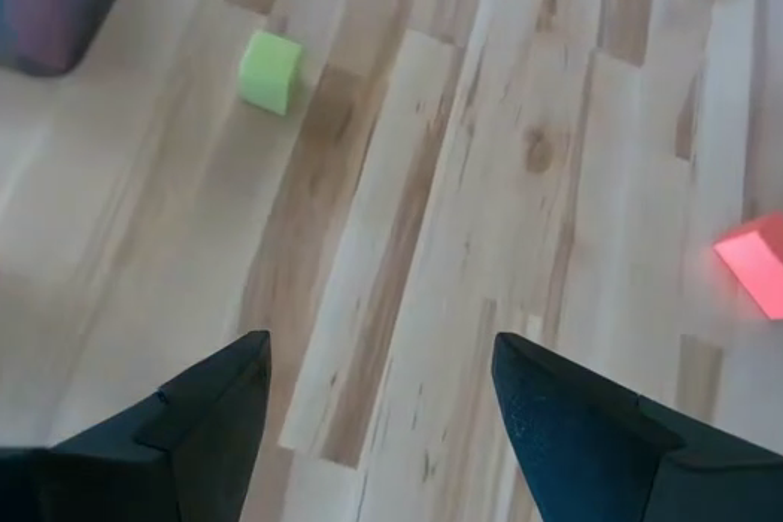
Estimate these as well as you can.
fingertips to the red block at pixel [765, 252], forward component along the tool axis only?
A: 37.6cm B: 18.7cm C: 9.3cm

B

What lateral correction lines the TCP up with the red block at pixel [765, 252]?
A: left 24.9cm B: right 24.9cm

B

Are the gripper fingertips closer than 40cm to the green block at pixel [275, 54]?
A: Yes B: No

A

